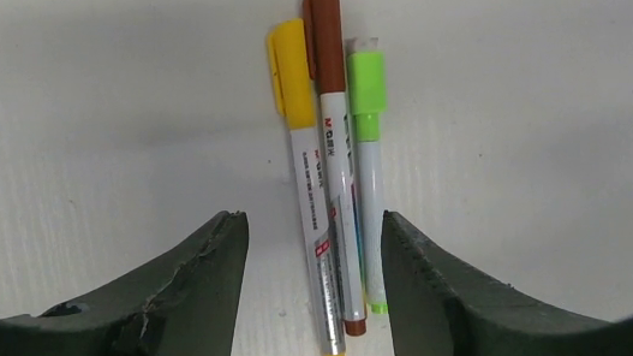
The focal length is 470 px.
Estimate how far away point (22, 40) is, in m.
0.171
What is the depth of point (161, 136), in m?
0.182
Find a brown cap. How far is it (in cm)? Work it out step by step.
Pixel: (323, 3)
Edge pixels: (307, 40), (342, 37)
Span in pixels = √((342 - 307)² + (40 - 37)²) = 35 px
Physical span ≈ 1.3 cm
Depth = focal length × physical span / span in pixels = 470 × 1.3 / 35 = 17.5 cm
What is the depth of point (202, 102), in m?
0.184
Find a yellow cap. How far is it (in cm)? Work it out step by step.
Pixel: (288, 58)
Edge pixels: (283, 22), (298, 127)
Span in pixels = √((298 - 283)² + (127 - 22)²) = 106 px
Physical span ≈ 4.0 cm
Depth = focal length × physical span / span in pixels = 470 × 4.0 / 106 = 17.7 cm
